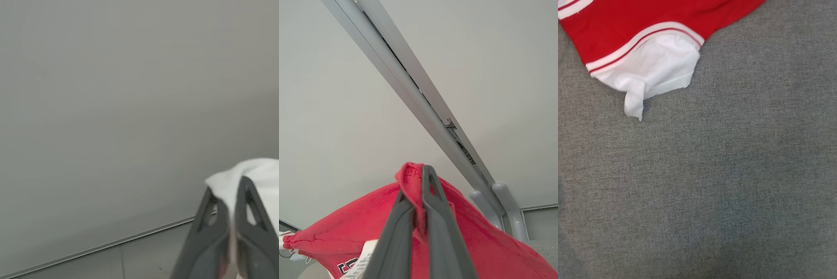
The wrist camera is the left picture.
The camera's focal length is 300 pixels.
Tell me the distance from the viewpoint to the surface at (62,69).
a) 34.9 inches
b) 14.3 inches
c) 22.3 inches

b

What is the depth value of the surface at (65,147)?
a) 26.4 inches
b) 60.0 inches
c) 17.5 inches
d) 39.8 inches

c

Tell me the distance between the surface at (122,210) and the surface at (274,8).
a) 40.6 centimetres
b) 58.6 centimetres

a

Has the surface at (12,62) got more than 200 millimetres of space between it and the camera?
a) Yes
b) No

a

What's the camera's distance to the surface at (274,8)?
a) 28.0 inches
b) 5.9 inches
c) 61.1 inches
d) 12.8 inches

d

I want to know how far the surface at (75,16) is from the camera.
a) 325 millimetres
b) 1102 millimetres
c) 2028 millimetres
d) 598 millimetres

a

